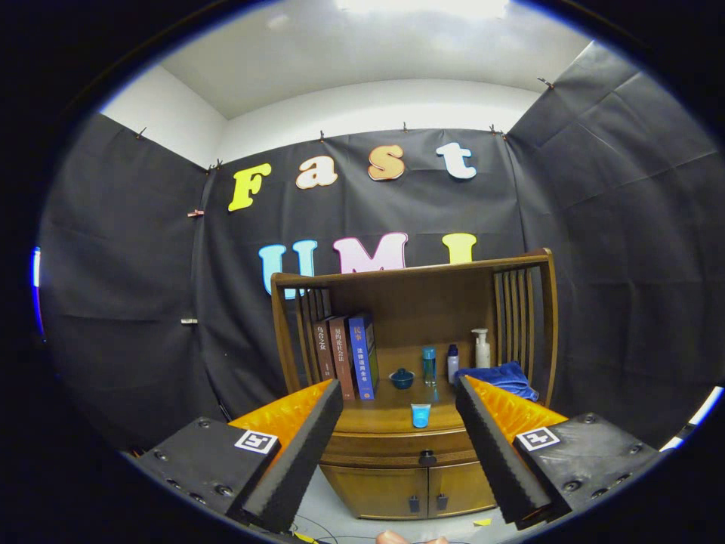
[INFO] lens-to-pixel (482, 170) distance: 1.2 m
[INFO] depth to pixel (330, 146): 1.3 m
[INFO] nearer of pixel (254, 156) and pixel (478, 131): pixel (478, 131)
[INFO] pixel (254, 156) to pixel (440, 259) straight line: 1.5 m
[INFO] closest to lens, pixel (315, 172) or pixel (440, 259): pixel (440, 259)
[INFO] pixel (252, 199) distance from viewpoint: 1.4 m
